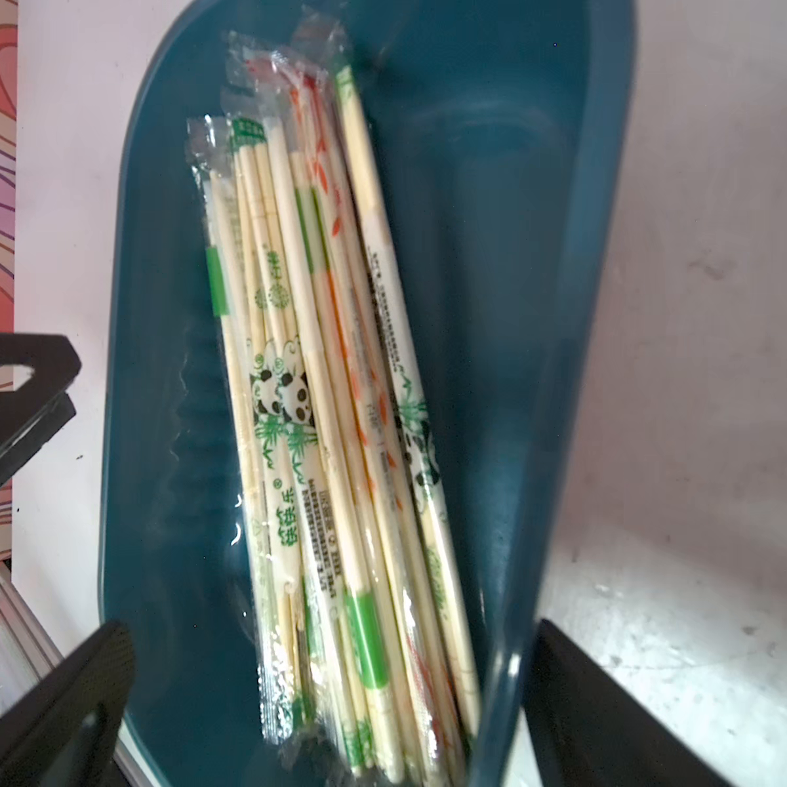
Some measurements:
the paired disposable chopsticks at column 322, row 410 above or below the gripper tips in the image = above
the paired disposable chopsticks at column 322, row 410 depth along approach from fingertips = 6.7 centimetres
